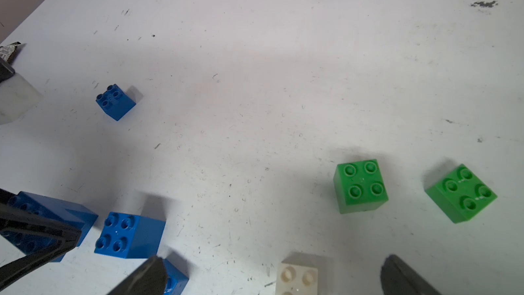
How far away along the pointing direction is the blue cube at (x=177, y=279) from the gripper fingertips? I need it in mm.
Estimated 55 mm.

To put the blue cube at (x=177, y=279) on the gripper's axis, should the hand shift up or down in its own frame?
Move down.

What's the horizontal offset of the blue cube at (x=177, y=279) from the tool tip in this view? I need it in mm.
82 mm left, more or less.

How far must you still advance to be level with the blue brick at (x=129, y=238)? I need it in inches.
Approx. 2.6 in.

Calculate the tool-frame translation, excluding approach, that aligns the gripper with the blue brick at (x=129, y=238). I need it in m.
Go 0.120 m left and 0.061 m down.

